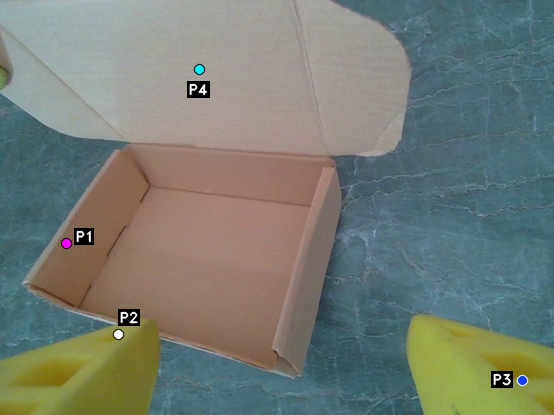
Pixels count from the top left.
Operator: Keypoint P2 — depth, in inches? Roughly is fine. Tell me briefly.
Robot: Roughly 3 inches.
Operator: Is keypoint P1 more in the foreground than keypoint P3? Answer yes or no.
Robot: No
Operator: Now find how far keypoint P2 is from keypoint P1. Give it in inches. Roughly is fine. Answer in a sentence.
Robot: It's about 6 inches.
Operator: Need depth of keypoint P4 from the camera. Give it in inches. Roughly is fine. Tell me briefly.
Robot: About 6 inches.
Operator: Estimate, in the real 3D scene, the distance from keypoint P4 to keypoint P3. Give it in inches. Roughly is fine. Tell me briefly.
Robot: Roughly 6 inches in a straight line.
